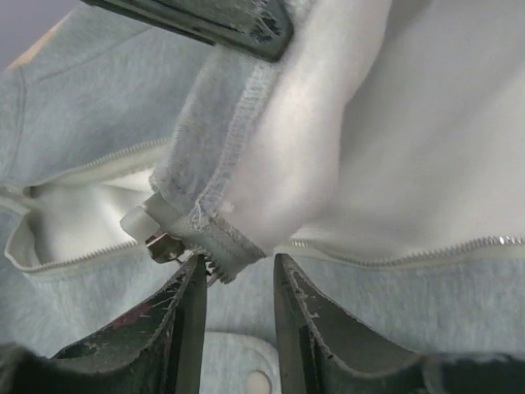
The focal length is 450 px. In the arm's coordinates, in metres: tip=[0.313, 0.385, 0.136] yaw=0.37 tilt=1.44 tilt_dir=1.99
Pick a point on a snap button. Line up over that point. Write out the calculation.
Snap button: at (257, 380)
Where the gripper would land: (241, 264)
Offset right in the image ≈ -0.029 m (as if seen from straight overhead; perspective puts the point's pixel right of the landing spot)
Offset up in the image ≈ -0.018 m
Image right, in the arm's axes = (cos(yaw), sin(yaw)) = (cos(0.37), sin(0.37)) = (0.932, 0.362)
Image up, in the arm's axes = (-sin(yaw), cos(yaw)) = (-0.362, 0.932)
Move = offset right × image right + offset up × image up = -0.029 × (0.932, 0.362) + (-0.018) × (-0.362, 0.932) = (-0.021, -0.027) m
Goal = tip + move = (0.313, 0.385) + (-0.021, -0.027) = (0.292, 0.358) m
Distance to move = √((-0.021)² + (-0.027)²) = 0.034 m
Already lined up (within 0.02 m)? 0.034 ≥ 0.02, so no
